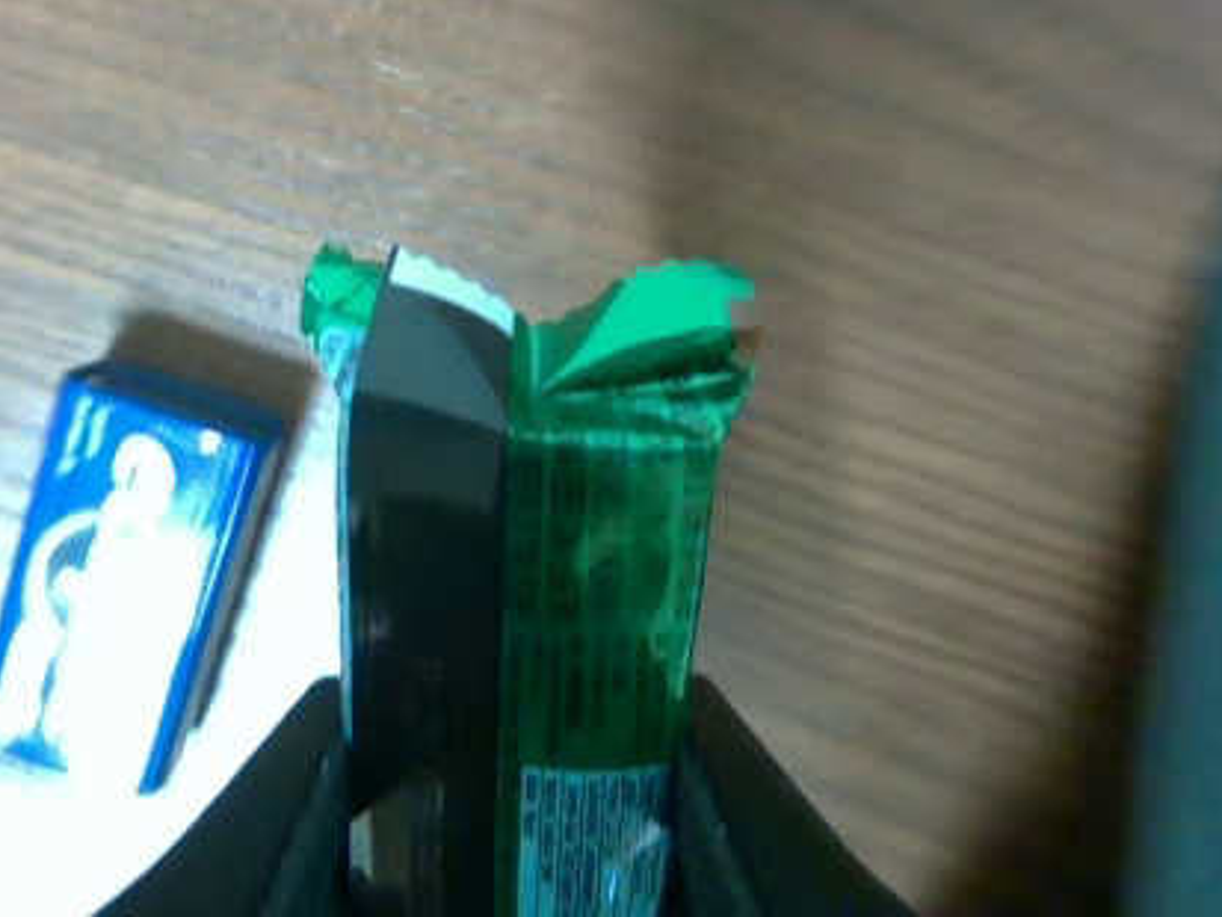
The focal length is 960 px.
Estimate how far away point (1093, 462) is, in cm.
18.9
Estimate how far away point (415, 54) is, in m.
0.18
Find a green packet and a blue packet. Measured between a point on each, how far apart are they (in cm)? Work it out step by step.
Green packet: at (537, 430), depth: about 7.4 cm
Blue packet: at (161, 448), depth: about 17.0 cm
Difference across the image: about 6.4 cm
Depth difference = 17.0 - 7.4 = 9.6 cm
Total distance = sqrt(difference across the image^2 + depth difference^2) = sqrt(6.4^2 + 9.6^2) = 11.5 cm
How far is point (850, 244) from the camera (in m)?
0.18
